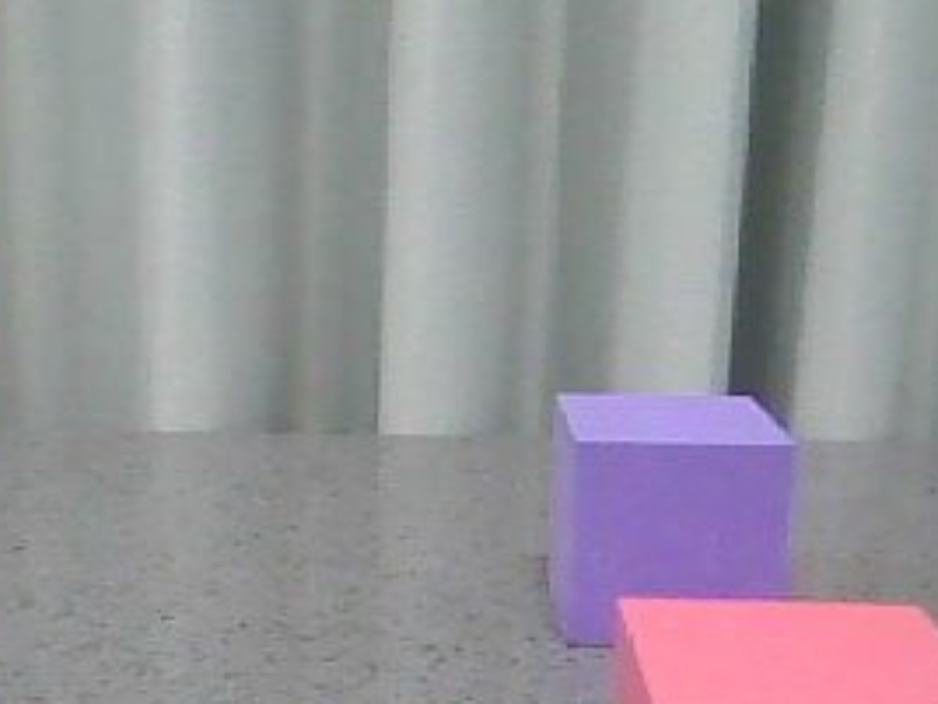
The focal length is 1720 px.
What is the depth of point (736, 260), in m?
0.69
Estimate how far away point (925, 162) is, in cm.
68.8
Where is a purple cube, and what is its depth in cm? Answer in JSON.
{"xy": [673, 485], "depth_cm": 47.1}
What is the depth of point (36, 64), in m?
0.69
